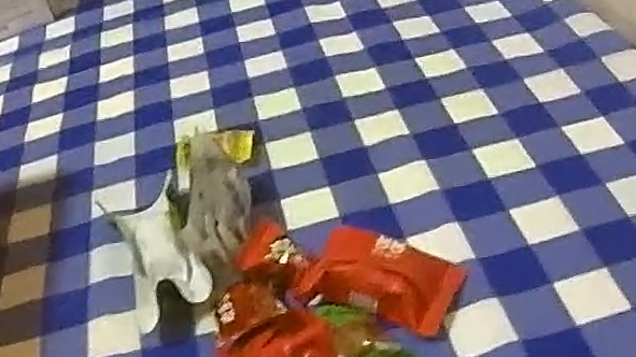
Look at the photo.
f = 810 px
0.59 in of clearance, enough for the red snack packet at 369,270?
no
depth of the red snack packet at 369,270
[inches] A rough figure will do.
Around 14 in.
